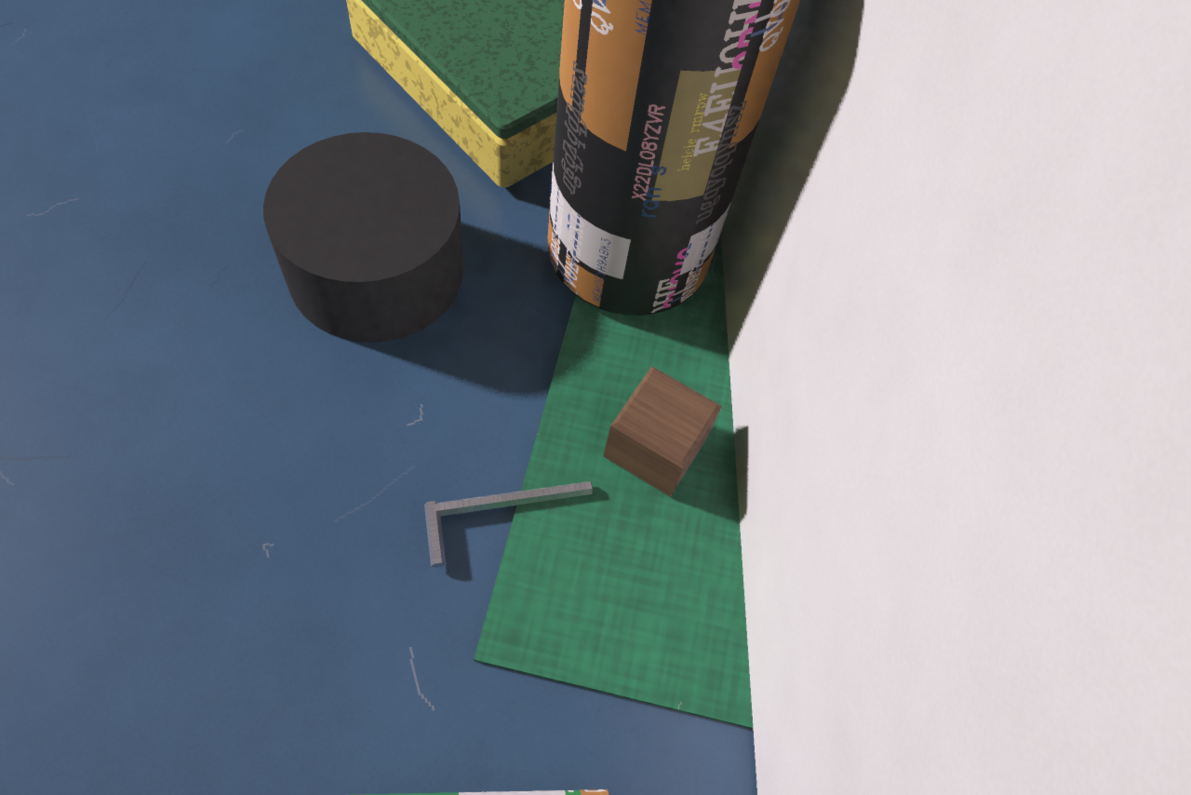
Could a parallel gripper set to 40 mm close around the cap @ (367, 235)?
No

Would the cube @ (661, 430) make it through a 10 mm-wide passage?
No

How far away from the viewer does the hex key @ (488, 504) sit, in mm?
242 mm

